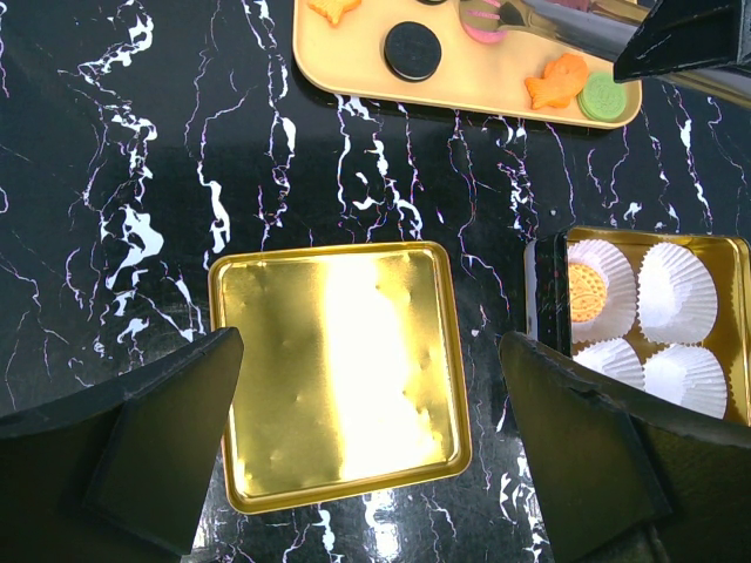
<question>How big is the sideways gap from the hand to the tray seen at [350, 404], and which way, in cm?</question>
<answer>left by 1.8 cm</answer>
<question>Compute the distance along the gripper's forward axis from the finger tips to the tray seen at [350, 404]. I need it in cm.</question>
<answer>6.8 cm</answer>
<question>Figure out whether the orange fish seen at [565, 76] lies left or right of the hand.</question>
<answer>right</answer>
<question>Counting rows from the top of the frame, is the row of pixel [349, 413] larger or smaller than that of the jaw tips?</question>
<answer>larger</answer>
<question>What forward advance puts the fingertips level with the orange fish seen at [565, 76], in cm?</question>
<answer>30.2 cm</answer>
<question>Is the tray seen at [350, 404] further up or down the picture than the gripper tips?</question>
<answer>down</answer>
